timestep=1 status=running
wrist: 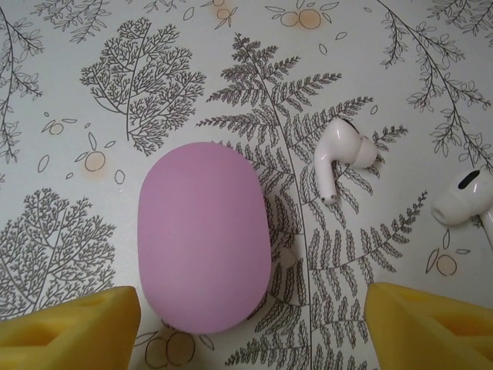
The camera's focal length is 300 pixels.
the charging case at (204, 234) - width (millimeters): 42
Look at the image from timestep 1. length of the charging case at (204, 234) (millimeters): 61
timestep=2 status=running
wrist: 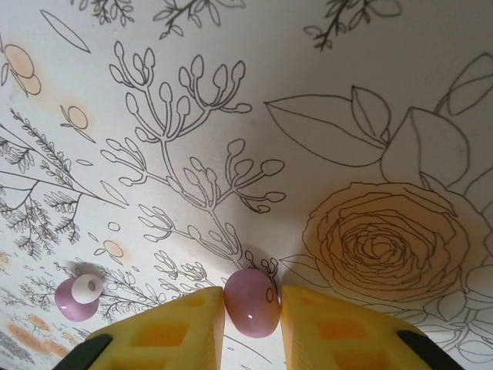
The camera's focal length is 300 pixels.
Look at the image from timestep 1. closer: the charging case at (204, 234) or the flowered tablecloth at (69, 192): charging case
